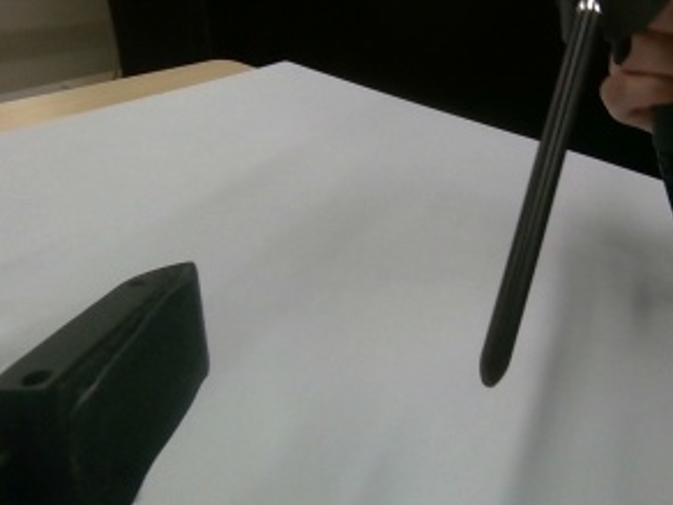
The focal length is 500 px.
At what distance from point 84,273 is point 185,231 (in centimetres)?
6.2

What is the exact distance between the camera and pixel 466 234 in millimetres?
356

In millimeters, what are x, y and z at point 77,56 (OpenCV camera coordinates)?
(-815, -622, 1670)

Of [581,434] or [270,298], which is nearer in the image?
[581,434]

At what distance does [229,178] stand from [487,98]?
2.466ft

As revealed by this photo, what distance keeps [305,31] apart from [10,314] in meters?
1.111

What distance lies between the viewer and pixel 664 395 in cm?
24.2

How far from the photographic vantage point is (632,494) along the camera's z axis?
7.74 inches

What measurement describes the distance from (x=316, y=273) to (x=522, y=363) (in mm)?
127

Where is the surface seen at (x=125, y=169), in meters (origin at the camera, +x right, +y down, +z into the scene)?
(-0.150, -0.060, 0.376)

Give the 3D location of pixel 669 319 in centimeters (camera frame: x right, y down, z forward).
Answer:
(21.1, 4.3, 29.5)

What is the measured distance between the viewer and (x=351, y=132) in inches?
19.11

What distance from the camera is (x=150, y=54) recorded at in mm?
1362

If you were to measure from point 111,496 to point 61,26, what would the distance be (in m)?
1.849

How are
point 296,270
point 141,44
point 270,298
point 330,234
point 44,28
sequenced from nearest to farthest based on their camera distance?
point 270,298 → point 296,270 → point 330,234 → point 141,44 → point 44,28

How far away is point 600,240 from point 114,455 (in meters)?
0.381

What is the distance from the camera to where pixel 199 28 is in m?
1.428

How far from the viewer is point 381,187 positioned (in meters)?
0.399

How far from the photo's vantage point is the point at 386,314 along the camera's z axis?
0.277 metres

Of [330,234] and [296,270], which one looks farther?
[330,234]

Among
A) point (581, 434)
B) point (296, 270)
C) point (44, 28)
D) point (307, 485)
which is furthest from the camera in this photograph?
point (44, 28)

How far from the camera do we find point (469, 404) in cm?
23.0
